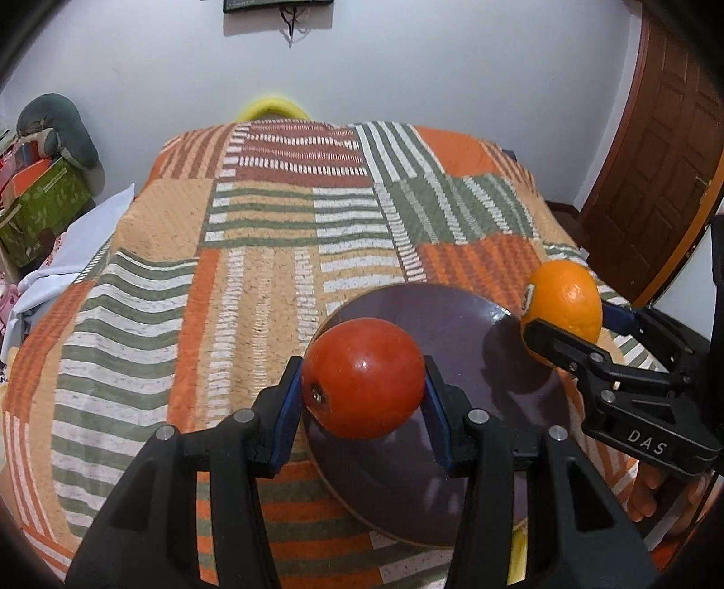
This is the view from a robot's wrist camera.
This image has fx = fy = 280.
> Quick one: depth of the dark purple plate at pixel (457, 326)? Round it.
20 cm
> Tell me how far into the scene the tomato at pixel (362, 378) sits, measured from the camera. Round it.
9 cm
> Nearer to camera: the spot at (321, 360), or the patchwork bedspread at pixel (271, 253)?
the spot at (321, 360)
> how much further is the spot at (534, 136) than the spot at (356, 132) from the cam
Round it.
77 cm
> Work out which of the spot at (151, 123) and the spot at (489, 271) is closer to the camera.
the spot at (489, 271)
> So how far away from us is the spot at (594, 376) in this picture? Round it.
9 cm
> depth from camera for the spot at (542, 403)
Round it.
16 cm
